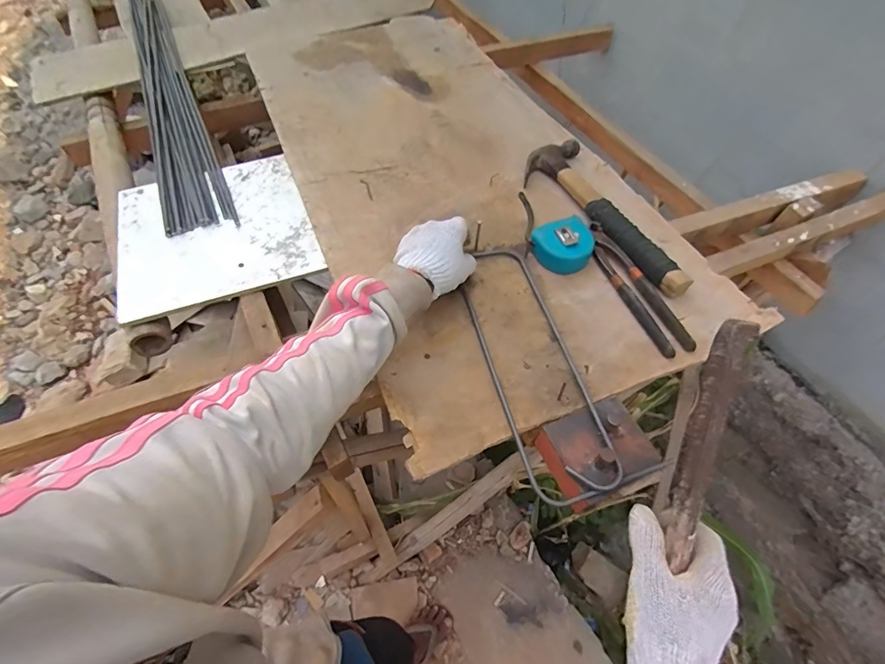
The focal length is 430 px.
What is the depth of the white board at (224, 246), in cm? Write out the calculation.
Opposite edges: (117, 262), (306, 210)
Real size ≈ 29.7 cm
Apparent size = sqrt((306 - 117)^2 + (262 - 210)^2) = 196 px
Distance from the camera = focal length * real size / apparent size = 430 * 29.7 / 196 = 65.2 cm
